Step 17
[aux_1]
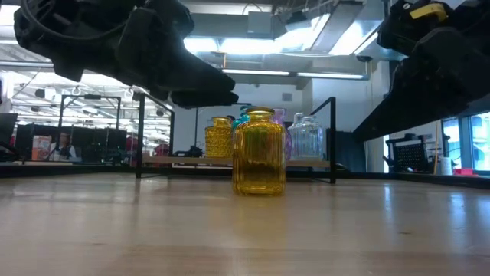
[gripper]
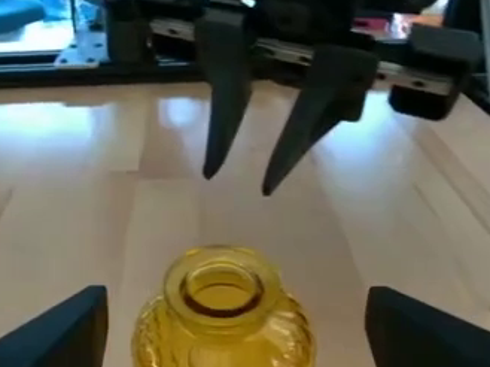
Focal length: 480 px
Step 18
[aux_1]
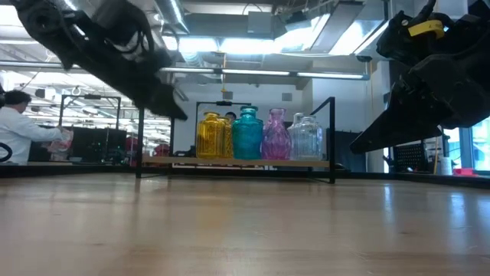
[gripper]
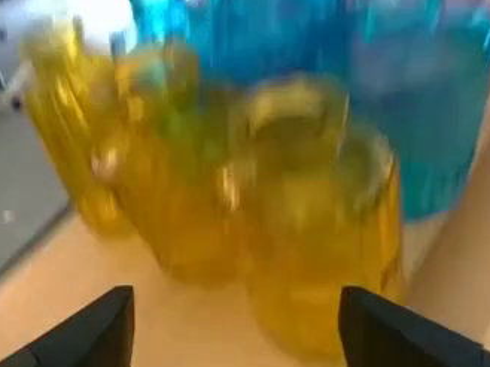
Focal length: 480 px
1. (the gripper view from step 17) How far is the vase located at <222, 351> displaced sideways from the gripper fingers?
left: 2 millimeters
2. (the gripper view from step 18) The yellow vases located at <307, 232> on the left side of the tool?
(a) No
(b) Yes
(a) No
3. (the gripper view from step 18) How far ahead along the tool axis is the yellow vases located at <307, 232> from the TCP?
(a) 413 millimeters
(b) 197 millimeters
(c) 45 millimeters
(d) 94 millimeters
(c) 45 millimeters
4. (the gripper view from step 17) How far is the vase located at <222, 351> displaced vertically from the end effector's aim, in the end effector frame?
down: 17 millimeters
